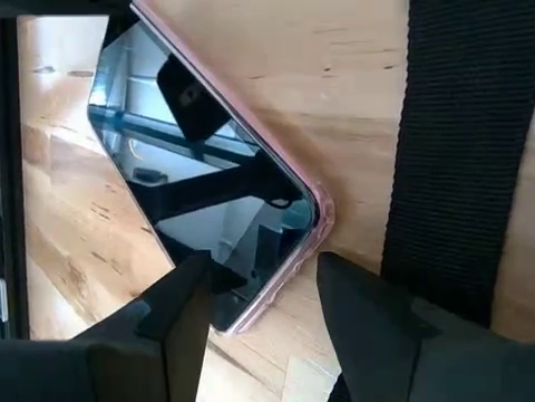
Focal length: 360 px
Distance of the pink case at <235, 106> from the gripper fingertips? (Unit: inches) Round it. Digits only. 2
The phone at <230, 200> closer than 2 inches to the fingertips? yes
